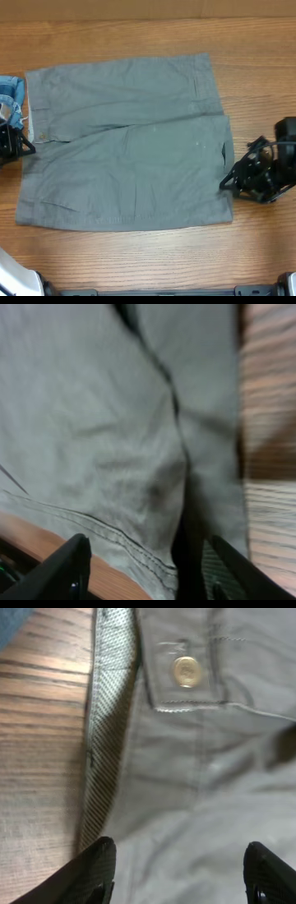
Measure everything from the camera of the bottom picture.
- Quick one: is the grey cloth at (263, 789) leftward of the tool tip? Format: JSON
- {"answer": false}
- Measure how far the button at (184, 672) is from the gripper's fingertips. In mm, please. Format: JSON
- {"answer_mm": 97}
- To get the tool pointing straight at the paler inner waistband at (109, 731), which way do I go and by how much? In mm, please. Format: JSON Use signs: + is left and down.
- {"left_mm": 38, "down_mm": -21}
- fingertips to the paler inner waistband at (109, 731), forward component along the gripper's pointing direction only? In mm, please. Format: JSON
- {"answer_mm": 64}
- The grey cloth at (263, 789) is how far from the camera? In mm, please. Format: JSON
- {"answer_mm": 199}
